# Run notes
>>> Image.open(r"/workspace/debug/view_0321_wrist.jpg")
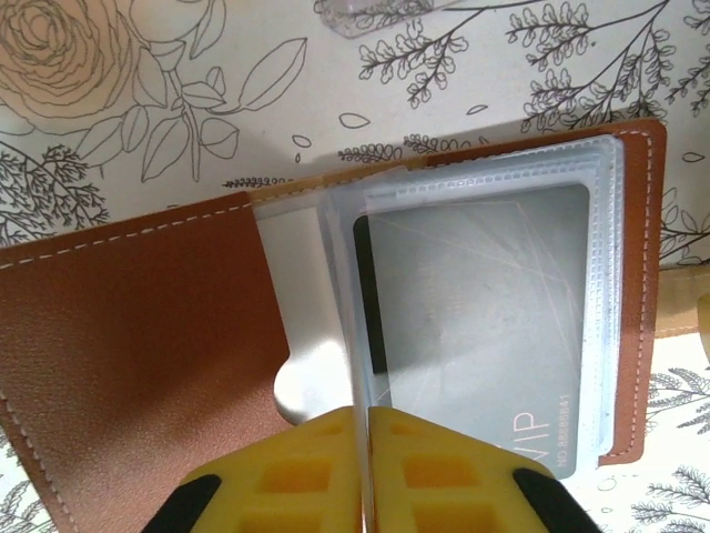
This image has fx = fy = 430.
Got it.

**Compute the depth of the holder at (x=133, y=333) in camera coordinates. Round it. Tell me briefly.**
I'd say 9 cm.

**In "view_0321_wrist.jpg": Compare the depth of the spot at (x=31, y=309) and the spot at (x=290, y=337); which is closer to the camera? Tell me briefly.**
The spot at (x=31, y=309) is nearer the lens.

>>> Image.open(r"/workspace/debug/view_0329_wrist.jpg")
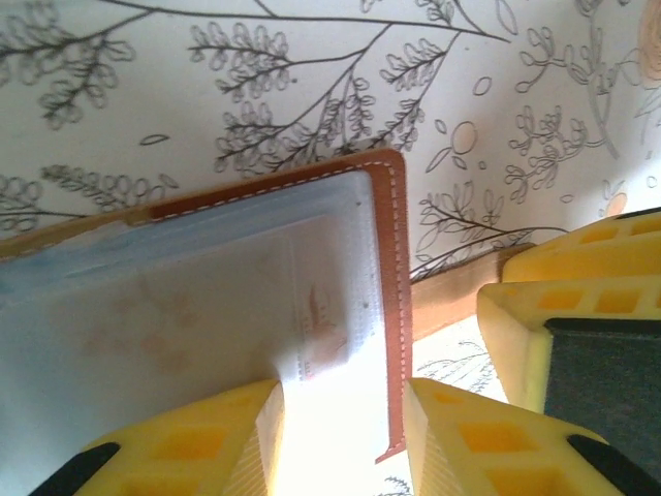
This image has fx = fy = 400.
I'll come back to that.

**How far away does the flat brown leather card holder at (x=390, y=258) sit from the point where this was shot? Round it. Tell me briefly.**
The depth is 11 cm.

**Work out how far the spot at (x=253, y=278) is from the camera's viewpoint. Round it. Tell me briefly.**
It's about 9 cm away.

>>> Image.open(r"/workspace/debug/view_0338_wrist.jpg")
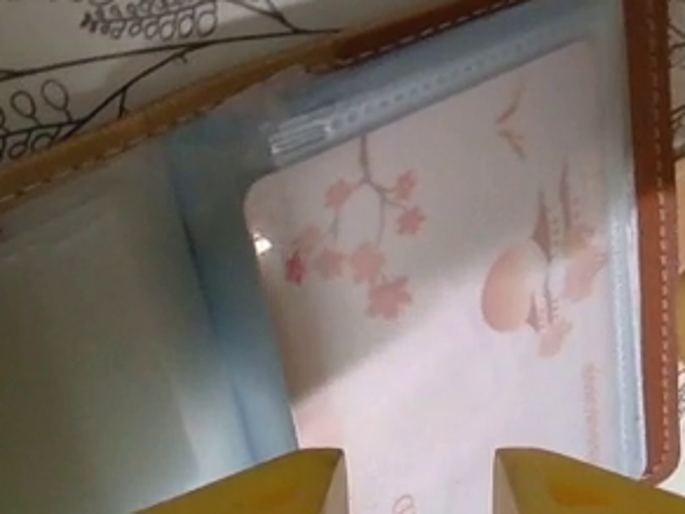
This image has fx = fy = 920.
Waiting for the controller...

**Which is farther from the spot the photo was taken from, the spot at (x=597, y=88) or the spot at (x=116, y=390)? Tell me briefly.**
The spot at (x=597, y=88).

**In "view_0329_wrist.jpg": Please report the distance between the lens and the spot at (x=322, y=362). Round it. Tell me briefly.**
10 cm or so.

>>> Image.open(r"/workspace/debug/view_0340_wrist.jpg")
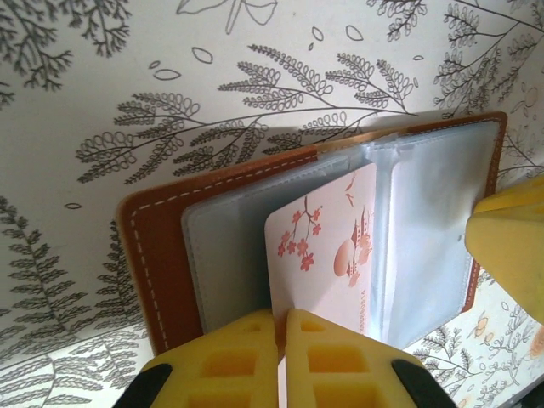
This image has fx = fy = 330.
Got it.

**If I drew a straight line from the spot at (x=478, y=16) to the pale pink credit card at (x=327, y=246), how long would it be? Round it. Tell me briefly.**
Roughly 10 cm.

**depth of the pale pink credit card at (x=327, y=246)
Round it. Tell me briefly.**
About 10 cm from the camera.

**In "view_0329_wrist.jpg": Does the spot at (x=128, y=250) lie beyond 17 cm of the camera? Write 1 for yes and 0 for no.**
0

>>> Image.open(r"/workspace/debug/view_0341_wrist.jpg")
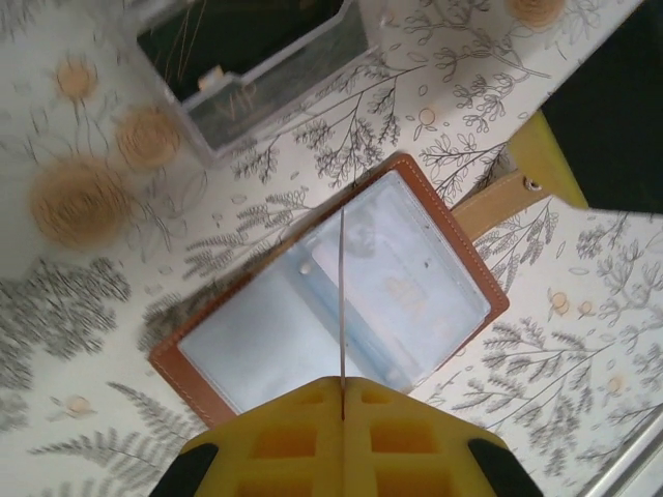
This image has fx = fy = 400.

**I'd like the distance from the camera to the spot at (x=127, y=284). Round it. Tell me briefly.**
The depth is 19 cm.

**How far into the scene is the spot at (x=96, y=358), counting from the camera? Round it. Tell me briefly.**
About 18 cm.

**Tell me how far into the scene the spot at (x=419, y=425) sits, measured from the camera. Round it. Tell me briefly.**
Roughly 7 cm.

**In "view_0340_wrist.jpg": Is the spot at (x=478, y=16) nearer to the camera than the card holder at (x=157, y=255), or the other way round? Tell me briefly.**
The card holder at (x=157, y=255), by the look of it.

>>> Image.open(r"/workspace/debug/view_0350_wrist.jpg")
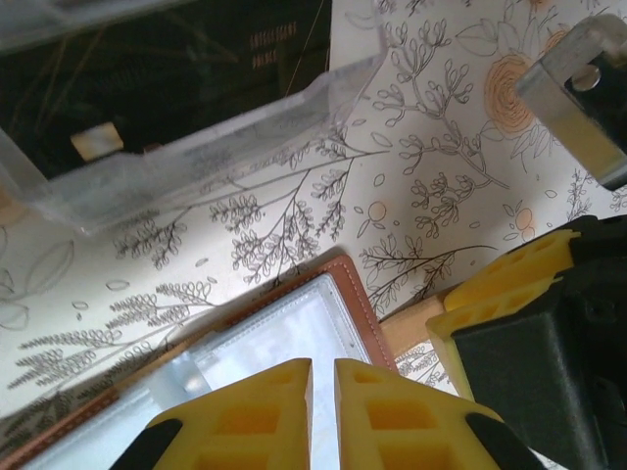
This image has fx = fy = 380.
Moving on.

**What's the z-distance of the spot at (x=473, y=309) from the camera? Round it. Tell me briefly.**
Around 14 cm.

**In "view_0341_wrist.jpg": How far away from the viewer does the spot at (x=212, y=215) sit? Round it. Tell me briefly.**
I'd estimate 19 cm.

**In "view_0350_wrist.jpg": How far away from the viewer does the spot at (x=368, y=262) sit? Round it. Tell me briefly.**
About 17 cm.

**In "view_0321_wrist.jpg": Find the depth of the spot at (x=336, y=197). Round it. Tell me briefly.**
That's 10 cm.

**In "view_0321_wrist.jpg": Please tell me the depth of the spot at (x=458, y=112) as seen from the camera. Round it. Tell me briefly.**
I'd estimate 10 cm.

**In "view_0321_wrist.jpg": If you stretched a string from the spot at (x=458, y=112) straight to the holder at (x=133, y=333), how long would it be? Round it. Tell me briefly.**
Best guess: 9 cm.

